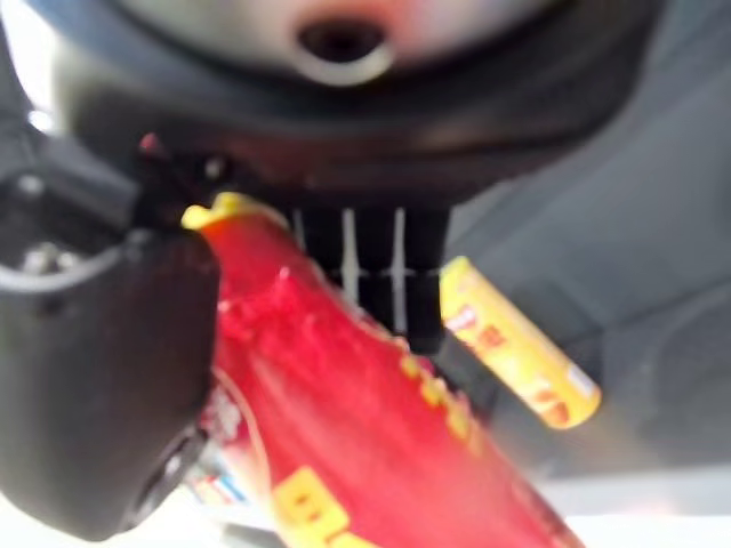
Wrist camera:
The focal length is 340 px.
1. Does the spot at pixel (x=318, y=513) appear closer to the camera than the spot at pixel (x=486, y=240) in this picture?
yes
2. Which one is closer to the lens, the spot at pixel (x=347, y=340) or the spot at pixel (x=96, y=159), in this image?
the spot at pixel (x=96, y=159)
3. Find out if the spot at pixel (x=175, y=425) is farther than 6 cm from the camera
yes
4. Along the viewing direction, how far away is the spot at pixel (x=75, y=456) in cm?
6.6 cm
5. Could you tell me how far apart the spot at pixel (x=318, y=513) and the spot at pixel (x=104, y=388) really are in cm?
5.5 cm
